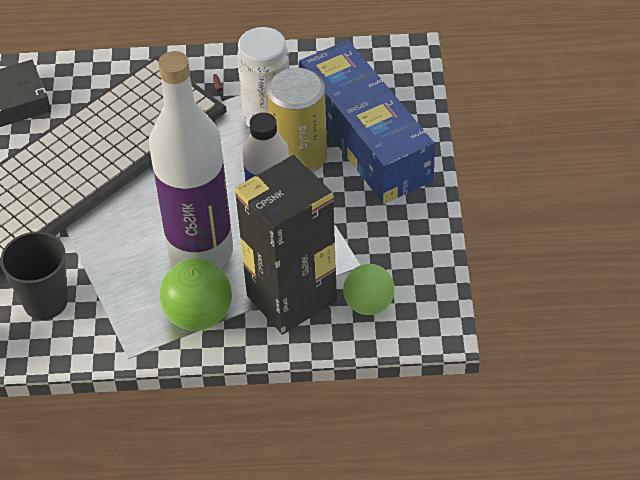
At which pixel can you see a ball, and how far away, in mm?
(368,289), 1686 mm

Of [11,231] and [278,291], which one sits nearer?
[278,291]

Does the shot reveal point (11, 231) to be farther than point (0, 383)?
Yes

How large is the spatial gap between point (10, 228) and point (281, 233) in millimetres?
385

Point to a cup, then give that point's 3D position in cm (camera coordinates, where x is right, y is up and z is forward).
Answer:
(37, 265), at (-31.6, -2.9, 174.1)

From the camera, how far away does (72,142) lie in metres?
1.878

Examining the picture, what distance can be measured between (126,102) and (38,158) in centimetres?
13.3

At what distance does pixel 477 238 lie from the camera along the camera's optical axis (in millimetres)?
2869

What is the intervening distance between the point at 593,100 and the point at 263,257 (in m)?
1.592

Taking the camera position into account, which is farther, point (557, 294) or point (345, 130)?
point (557, 294)

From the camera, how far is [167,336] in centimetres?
171.6

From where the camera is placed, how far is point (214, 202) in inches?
66.41

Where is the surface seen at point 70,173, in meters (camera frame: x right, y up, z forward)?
(-0.297, 0.079, 1.847)

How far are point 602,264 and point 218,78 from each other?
1109 millimetres

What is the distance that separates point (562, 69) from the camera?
3.134m

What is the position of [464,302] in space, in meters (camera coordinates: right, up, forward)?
(0.161, -0.070, 1.734)

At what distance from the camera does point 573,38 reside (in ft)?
10.462

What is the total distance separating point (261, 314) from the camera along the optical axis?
173.2cm

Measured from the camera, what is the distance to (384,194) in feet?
5.947
